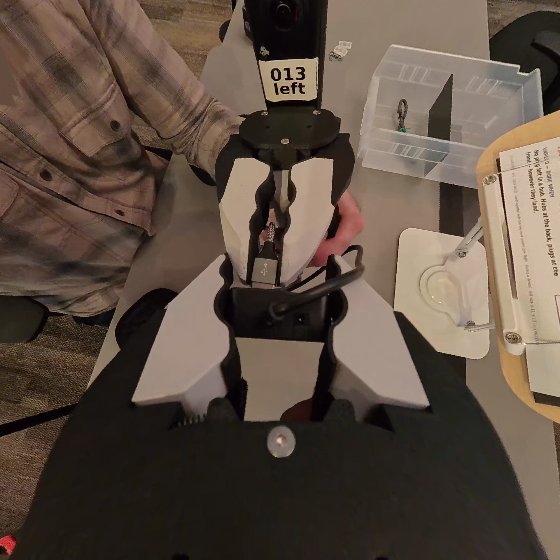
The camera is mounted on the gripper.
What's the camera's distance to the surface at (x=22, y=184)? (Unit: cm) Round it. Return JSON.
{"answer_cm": 27}
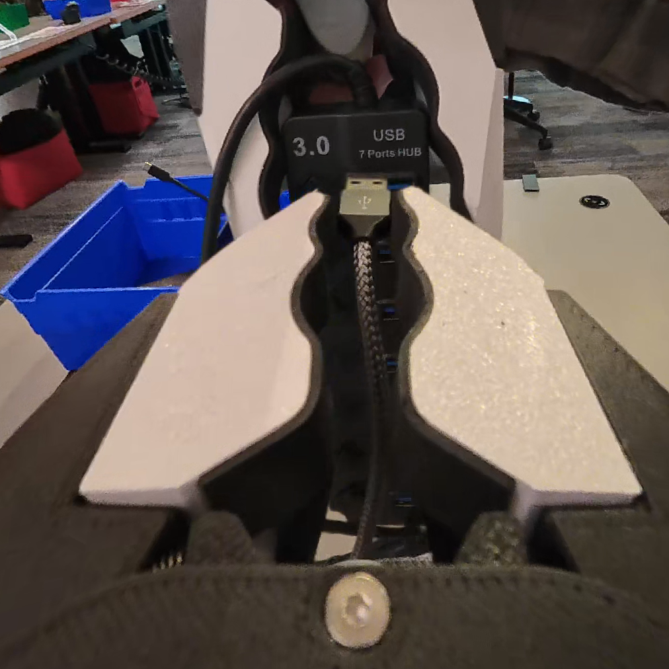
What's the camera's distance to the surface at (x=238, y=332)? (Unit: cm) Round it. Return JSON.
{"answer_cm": 9}
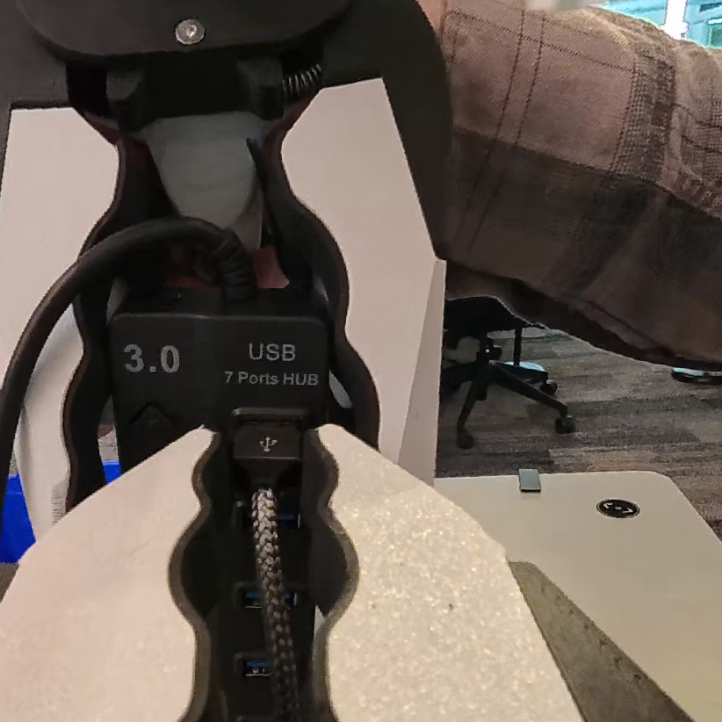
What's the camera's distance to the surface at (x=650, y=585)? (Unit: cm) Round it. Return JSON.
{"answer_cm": 56}
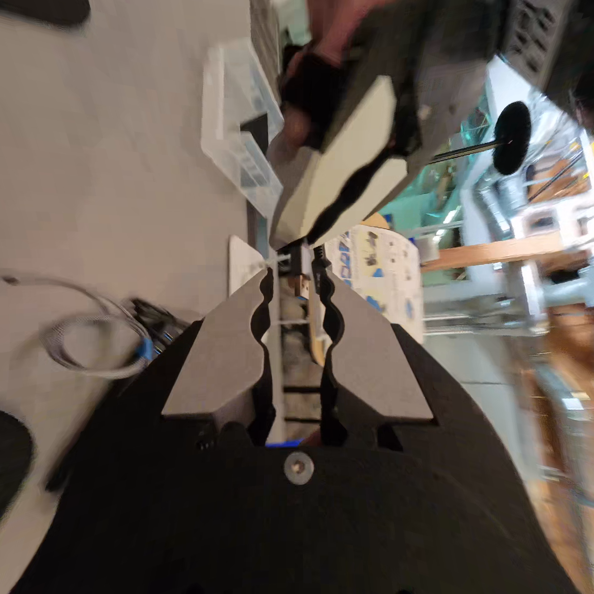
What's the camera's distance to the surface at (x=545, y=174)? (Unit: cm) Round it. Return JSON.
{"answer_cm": 347}
